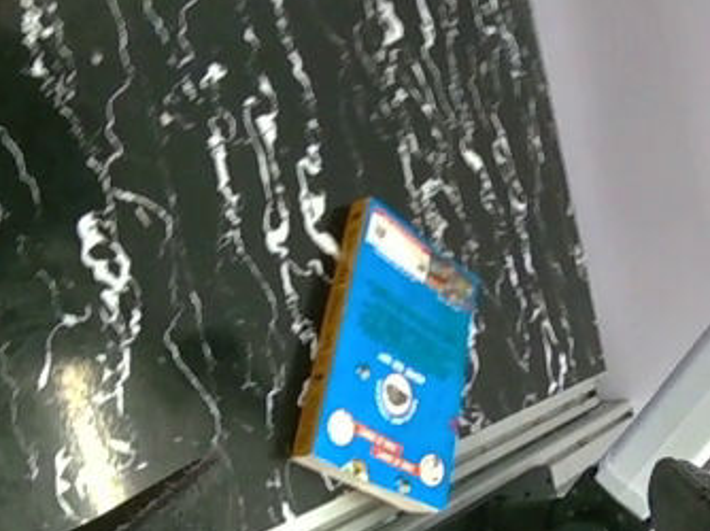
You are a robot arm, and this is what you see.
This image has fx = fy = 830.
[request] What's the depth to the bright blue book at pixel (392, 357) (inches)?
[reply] 23.4 in
